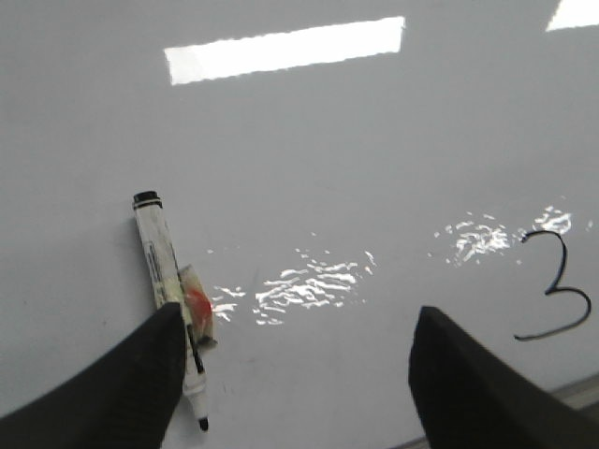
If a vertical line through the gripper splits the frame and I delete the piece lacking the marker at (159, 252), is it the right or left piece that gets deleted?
right

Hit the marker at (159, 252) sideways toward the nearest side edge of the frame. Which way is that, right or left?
left

